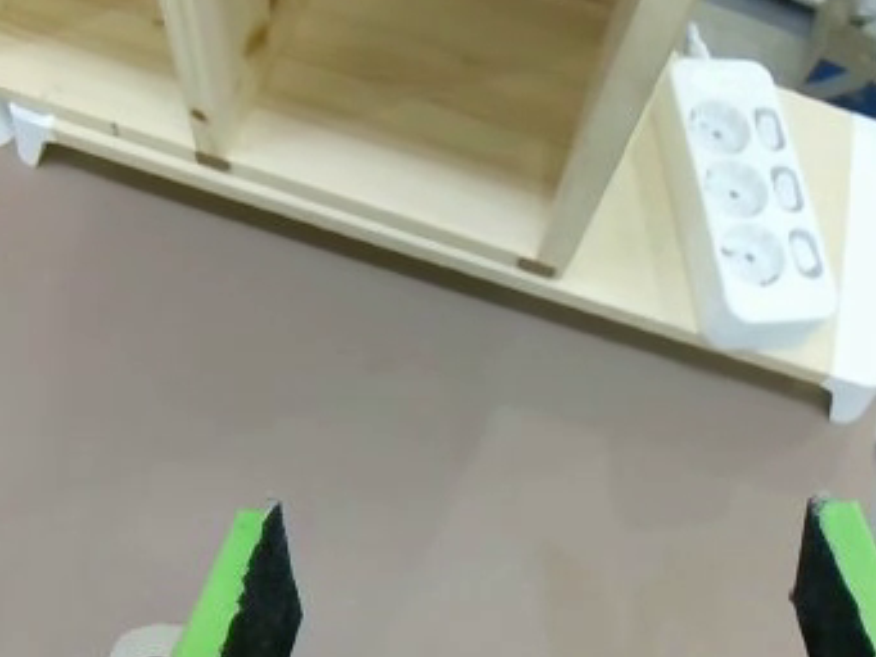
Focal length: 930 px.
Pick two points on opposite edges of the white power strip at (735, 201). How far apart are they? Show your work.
True size ≈ 8.0 cm
Edges: (676, 216), (805, 184)
Size in pixels = sqrt((805 - 676)^2 + (216 - 184)^2) = 133 px
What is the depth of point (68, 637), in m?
0.43
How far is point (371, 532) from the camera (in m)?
0.49
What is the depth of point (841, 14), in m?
1.78
